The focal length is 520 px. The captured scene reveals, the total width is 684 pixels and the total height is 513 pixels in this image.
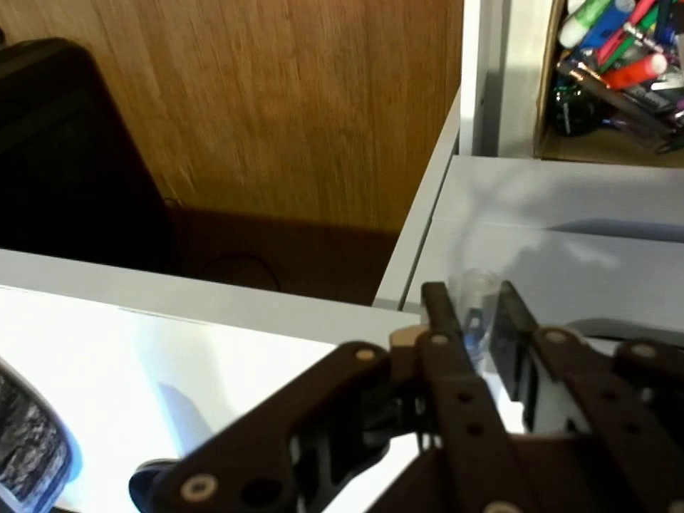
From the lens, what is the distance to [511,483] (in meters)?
0.07

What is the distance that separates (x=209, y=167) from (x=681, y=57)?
0.98m

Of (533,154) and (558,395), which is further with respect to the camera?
(533,154)

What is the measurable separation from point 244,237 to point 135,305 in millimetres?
1015

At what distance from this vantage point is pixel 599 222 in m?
0.36

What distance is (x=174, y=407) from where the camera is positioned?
1.222ft

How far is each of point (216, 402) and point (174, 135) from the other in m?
0.94

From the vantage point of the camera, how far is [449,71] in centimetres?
88.6

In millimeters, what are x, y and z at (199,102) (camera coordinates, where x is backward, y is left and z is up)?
(-1098, 291, 316)

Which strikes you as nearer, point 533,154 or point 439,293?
point 439,293

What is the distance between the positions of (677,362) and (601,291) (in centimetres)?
20.8

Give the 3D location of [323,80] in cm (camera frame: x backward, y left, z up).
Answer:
(-97.4, 3.3, 32.7)

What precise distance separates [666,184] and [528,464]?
380 mm

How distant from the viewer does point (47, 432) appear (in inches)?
17.52

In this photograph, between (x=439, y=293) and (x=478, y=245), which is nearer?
(x=439, y=293)

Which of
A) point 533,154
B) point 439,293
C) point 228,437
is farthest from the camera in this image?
point 533,154

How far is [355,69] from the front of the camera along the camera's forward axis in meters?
0.94

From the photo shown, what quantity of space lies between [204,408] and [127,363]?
0.06 m

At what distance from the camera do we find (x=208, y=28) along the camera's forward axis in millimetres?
984

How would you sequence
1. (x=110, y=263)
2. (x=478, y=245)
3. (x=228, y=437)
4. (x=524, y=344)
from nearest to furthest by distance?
(x=228, y=437)
(x=524, y=344)
(x=478, y=245)
(x=110, y=263)

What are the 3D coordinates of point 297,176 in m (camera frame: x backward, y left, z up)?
(-1.142, 0.095, 0.174)

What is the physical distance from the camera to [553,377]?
4.18 inches

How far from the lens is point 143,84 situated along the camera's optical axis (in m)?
1.11
